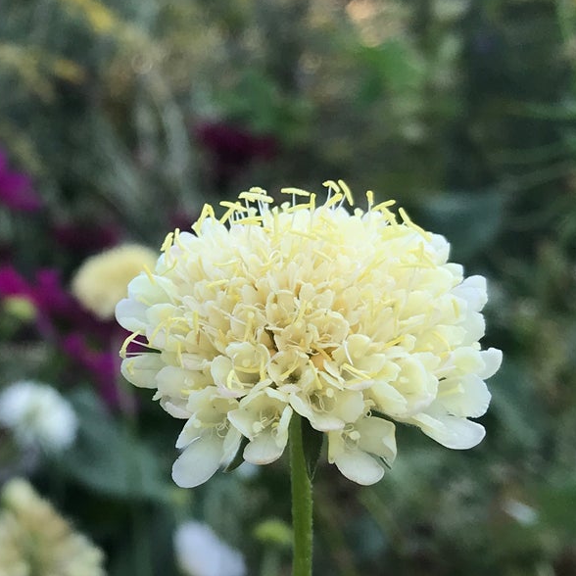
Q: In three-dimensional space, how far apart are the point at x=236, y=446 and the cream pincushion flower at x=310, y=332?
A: approximately 2.1 cm
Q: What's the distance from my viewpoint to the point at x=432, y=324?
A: approximately 29.2 cm
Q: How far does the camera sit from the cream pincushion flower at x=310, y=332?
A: approximately 28.5 cm
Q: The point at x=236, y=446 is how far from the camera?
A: approximately 28.7 cm
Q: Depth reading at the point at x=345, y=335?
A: approximately 28.5 cm
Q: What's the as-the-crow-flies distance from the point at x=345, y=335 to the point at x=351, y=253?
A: approximately 1.9 cm
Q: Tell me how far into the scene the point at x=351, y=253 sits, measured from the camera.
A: approximately 29.8 cm
